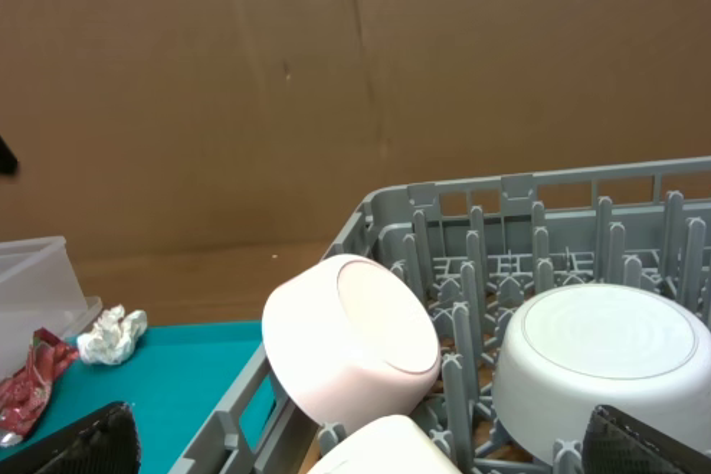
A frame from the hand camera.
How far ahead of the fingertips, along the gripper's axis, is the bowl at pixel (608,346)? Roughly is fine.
12 centimetres.
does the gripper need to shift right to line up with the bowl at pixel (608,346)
Yes.
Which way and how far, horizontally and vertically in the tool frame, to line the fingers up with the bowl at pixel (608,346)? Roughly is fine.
Right by 12 centimetres and down by 6 centimetres.
